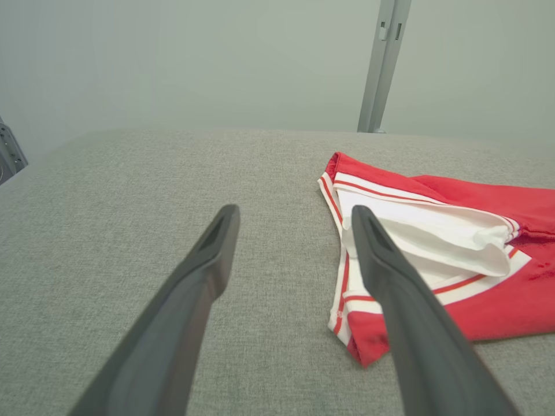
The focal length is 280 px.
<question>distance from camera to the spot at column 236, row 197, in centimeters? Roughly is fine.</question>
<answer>29 cm</answer>
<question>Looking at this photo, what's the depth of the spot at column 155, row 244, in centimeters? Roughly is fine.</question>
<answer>25 cm</answer>
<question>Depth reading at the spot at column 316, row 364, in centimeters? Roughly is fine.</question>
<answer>18 cm</answer>
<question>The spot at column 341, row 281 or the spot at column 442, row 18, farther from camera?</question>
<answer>The spot at column 442, row 18</answer>
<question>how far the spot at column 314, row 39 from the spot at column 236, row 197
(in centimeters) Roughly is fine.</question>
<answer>53 cm</answer>
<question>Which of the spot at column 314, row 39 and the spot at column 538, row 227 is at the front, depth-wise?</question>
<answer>The spot at column 538, row 227</answer>
